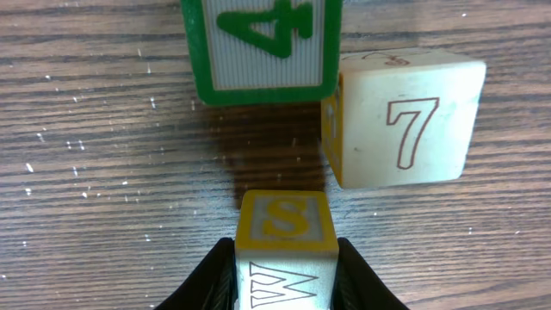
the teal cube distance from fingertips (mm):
69
